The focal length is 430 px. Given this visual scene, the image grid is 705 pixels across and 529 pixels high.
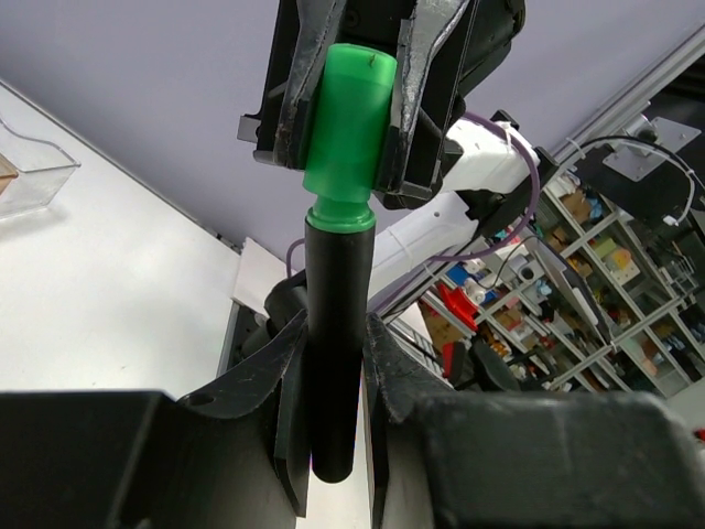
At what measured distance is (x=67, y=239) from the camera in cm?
46.2

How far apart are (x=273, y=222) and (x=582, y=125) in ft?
1.811

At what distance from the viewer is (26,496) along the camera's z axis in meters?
0.030

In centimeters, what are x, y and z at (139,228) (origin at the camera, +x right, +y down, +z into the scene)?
(-28.6, -5.5, 56.6)

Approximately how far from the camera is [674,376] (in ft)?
14.643

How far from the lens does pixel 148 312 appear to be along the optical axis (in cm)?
47.8

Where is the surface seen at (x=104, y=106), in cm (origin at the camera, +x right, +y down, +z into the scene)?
(-37.3, -24.3, 63.2)

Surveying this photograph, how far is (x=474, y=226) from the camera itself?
0.501 m

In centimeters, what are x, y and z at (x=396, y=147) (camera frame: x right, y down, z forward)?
(0.8, -2.6, 9.0)

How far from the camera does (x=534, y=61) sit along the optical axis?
66.1cm

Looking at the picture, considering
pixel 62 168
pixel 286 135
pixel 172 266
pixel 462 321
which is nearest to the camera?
pixel 286 135

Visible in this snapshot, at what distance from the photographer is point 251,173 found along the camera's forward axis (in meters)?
0.712

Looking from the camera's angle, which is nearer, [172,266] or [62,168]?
[62,168]

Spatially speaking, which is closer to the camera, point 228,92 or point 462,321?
point 228,92

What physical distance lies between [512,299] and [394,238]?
13.254ft

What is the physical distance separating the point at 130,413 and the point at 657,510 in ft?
0.131

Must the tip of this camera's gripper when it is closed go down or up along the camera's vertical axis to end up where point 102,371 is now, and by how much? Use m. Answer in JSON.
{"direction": "down", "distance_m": 0.076}

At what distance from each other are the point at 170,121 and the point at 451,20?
63.4 centimetres

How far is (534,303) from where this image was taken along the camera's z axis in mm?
4225

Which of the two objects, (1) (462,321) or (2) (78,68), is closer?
(2) (78,68)

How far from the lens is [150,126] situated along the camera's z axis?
65.4 cm

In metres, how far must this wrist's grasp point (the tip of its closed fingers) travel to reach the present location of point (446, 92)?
0.087

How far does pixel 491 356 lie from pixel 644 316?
3.016 metres

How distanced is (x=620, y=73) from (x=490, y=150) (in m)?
0.462

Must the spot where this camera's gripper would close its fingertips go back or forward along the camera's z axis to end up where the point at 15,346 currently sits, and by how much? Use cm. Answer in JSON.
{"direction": "forward", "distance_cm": 19.6}

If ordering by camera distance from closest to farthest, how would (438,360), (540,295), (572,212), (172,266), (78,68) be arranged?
1. (172,266)
2. (78,68)
3. (438,360)
4. (572,212)
5. (540,295)

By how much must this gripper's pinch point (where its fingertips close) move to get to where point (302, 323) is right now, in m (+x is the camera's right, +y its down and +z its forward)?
(-0.010, -0.001, -0.024)
